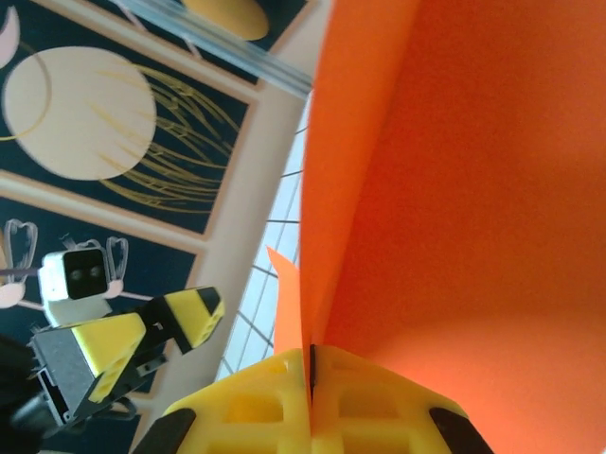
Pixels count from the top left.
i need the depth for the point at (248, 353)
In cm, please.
Close to 65.4 centimeters.
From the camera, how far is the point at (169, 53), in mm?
760 millimeters.
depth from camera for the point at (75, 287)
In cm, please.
Maybe 30.5 centimeters.
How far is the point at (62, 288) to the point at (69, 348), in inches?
Around 3.3 inches.
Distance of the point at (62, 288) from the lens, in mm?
The depth is 299 millimeters.
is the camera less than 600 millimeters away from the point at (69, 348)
Yes
